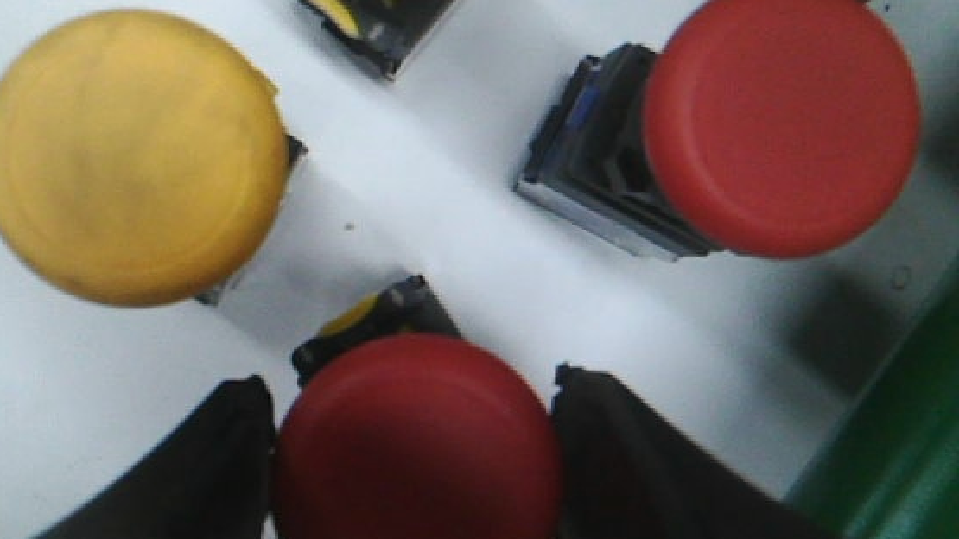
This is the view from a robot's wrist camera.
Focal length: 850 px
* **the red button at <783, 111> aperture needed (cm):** 3.7
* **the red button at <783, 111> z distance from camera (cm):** 11.3
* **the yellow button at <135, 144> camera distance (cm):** 10.6
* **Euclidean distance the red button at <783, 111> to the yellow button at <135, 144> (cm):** 8.4
